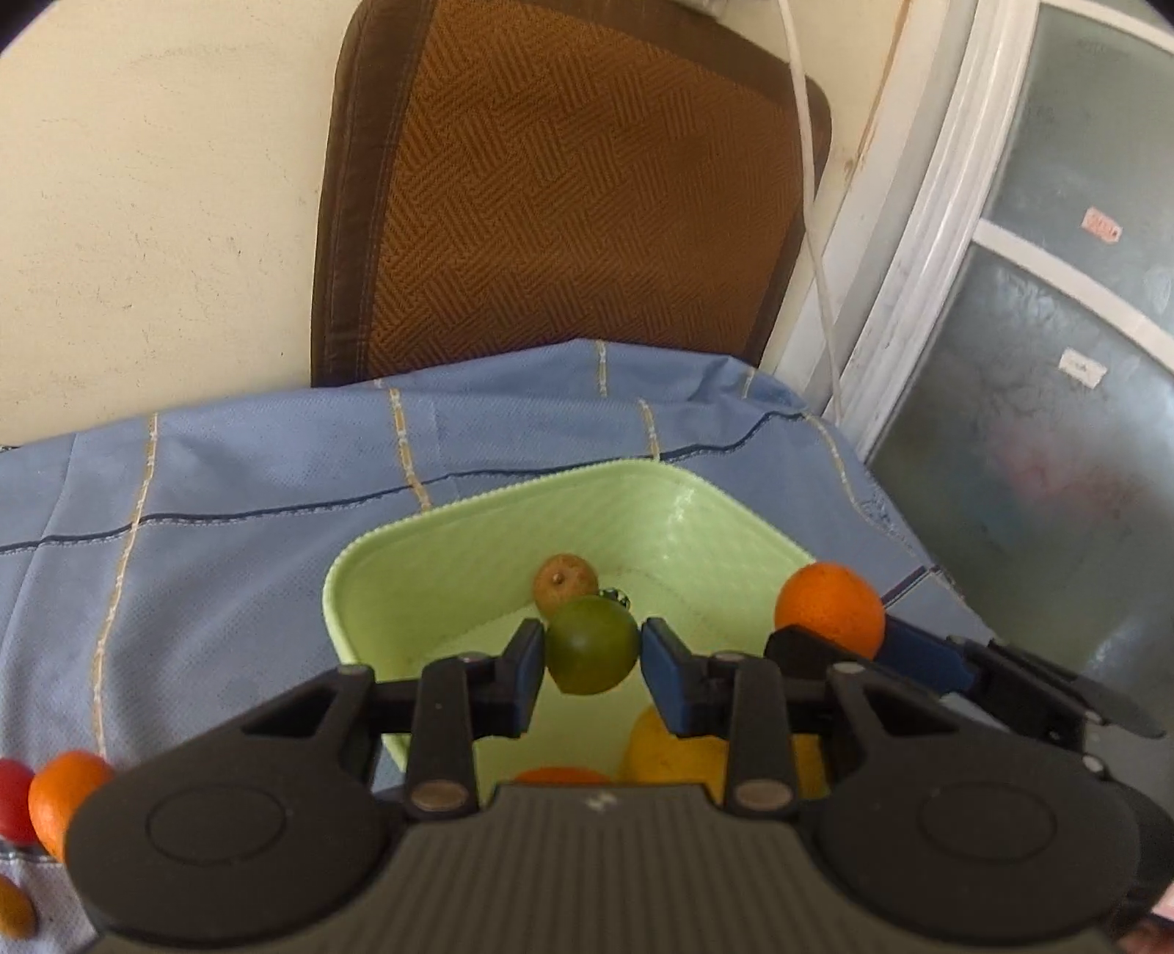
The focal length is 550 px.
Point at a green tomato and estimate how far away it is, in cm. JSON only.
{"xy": [593, 637], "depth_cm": 13.7}
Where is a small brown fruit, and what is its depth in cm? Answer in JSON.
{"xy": [564, 577], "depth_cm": 20.8}
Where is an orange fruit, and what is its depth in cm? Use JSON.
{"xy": [829, 601], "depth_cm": 16.4}
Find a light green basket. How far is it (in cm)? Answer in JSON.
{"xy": [434, 584], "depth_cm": 18.7}
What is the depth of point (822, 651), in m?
0.149
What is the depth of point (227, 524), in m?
0.219
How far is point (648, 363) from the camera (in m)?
0.407
